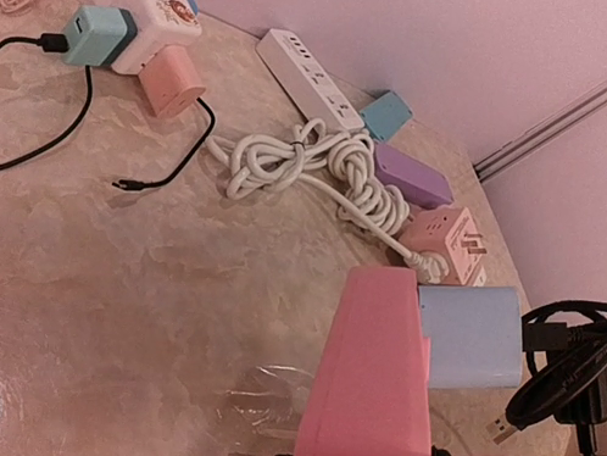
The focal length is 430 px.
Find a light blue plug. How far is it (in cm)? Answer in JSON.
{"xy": [388, 115], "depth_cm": 55.9}
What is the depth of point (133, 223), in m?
0.261
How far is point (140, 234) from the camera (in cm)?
26.2
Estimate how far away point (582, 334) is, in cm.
17.2
